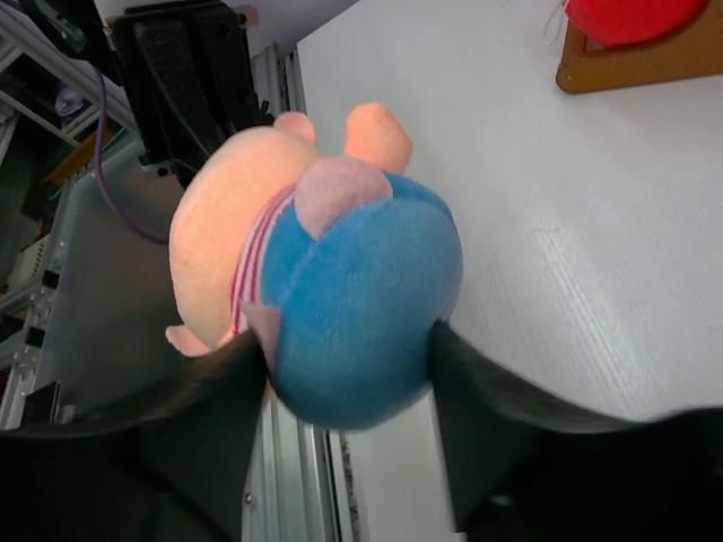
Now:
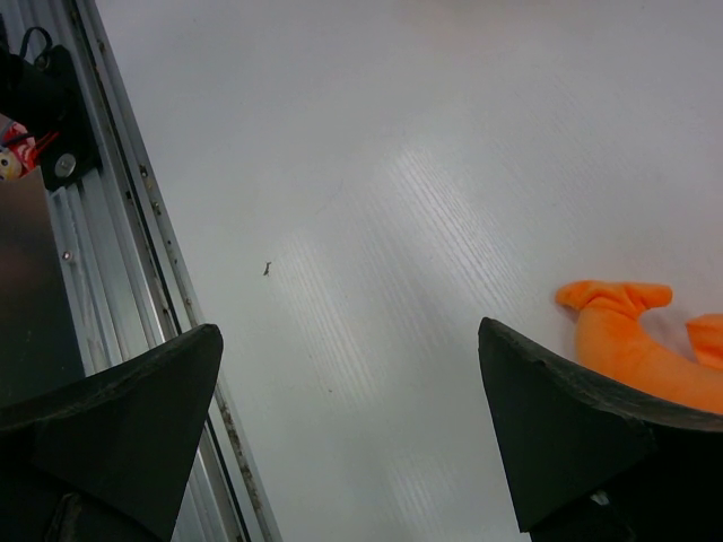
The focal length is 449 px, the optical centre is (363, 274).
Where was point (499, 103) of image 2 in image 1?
[663, 214]
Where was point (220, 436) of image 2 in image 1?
[337, 473]
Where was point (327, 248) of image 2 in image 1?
[465, 323]
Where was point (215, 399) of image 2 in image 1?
[337, 436]
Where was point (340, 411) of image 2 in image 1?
hidden
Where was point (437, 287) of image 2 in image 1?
[569, 384]
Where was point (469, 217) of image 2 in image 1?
[613, 322]
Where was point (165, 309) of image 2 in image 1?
hidden
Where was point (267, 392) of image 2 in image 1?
[386, 443]
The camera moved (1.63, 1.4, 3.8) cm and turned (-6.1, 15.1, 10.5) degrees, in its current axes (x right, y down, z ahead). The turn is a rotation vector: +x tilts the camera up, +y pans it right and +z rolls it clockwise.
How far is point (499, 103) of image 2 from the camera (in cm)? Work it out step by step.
In image 1: (663, 214)
Lens distortion: small
Corrected for the turn = (663, 214) rotated by (6.1, -15.1, -10.5) degrees = (502, 136)
Parallax in y = 136 − 103 = 33 px
Pixels from centre = 136 − 274 = -138 px
Depth = (focal length × move down − pixels from centre × move ahead) ÷ parallax = (449 × 1.4 − (-138) × 3.8) ÷ 33 = (628.6 − (-524.4)) ÷ 33 = 1153 ÷ 33 = 34.9 cm
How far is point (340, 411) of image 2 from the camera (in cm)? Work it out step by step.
In image 1: hidden, so can't triangulate
Estimated depth ≈ 32.3 cm
